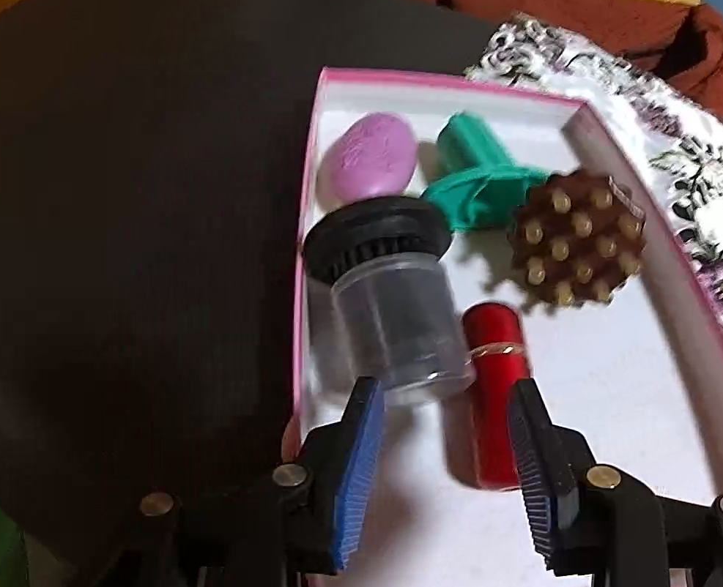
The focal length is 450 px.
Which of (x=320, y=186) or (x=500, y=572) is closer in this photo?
(x=500, y=572)

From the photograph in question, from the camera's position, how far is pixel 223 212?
0.733 ft

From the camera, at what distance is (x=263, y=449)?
0.161m

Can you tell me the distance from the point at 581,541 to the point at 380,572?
0.307 feet

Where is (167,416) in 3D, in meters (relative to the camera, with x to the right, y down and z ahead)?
(-0.079, 0.049, 0.163)

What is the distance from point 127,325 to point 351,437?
0.137 m

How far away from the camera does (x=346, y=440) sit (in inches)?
3.73

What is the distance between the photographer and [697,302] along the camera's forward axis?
18.1 cm

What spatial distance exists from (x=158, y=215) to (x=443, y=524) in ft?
0.644

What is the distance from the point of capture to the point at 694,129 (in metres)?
0.355

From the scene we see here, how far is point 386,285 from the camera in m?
0.154

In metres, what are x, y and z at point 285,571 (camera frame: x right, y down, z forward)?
(-0.013, 0.042, 0.058)

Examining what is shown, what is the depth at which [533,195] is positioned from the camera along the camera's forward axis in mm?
185

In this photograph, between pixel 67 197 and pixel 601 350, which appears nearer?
pixel 601 350

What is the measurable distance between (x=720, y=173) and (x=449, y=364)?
36.8cm

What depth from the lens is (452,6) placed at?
0.589m

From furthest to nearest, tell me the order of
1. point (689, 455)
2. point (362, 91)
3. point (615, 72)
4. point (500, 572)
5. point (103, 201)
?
point (615, 72), point (362, 91), point (103, 201), point (689, 455), point (500, 572)

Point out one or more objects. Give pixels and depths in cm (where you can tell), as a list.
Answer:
- pink-rimmed box [704,304]: 17.6 cm
- purple oval soap [371,158]: 21.4 cm
- black cap [379,231]: 15.9 cm
- brown studded massager [576,238]: 17.4 cm
- red cylinder [495,397]
